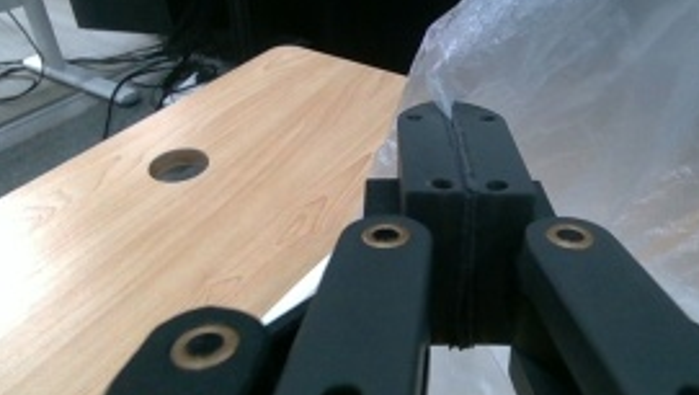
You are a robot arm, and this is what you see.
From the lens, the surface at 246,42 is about 1624mm away.
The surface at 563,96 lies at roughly 142mm from the camera.
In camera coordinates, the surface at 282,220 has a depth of 436mm.
